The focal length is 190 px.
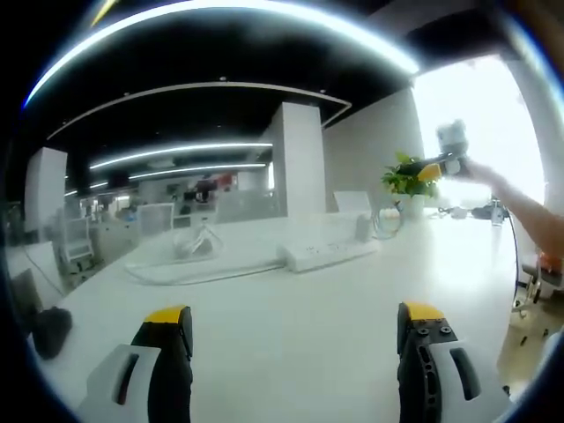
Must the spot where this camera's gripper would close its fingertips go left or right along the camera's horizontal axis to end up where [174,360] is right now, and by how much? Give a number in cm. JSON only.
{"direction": "left", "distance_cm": 4.5}

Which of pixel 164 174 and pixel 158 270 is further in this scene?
pixel 164 174

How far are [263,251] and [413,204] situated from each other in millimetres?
825

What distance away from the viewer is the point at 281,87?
2.379 metres

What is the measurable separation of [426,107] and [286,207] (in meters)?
2.585

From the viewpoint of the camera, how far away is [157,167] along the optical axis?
354.4cm

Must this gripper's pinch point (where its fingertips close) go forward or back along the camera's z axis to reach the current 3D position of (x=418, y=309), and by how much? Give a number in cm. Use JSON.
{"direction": "back", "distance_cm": 4.5}

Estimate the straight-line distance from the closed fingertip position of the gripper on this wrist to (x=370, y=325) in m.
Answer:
0.102

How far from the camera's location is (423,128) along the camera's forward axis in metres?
1.397

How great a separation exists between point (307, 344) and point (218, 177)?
4.488 m

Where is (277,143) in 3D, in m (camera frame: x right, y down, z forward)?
(-0.230, -1.432, 3.274)

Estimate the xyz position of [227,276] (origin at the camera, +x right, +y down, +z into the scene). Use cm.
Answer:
(-9.9, 9.0, 27.9)

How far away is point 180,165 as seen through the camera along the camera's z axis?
3787 mm

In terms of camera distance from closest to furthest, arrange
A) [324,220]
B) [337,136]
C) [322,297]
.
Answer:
[322,297] → [324,220] → [337,136]

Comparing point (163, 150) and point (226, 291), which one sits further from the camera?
point (163, 150)

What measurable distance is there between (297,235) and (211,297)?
35.3 cm

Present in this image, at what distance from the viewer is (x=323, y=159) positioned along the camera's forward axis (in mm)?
3409

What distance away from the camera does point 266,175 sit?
4.551 metres

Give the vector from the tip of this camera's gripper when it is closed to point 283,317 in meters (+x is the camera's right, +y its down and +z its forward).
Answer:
(-0.004, 0.053, 0.055)

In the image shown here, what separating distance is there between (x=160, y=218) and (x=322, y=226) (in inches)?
64.18

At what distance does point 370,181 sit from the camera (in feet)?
7.733

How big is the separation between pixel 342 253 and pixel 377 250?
10.9cm

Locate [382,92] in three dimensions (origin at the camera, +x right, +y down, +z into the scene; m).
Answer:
(1.169, -1.618, 1.735)

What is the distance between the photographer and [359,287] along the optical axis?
23.0 cm

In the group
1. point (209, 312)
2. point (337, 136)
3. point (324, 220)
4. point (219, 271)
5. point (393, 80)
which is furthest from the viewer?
point (337, 136)

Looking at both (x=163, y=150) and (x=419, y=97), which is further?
(x=163, y=150)

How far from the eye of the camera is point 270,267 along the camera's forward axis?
316 mm
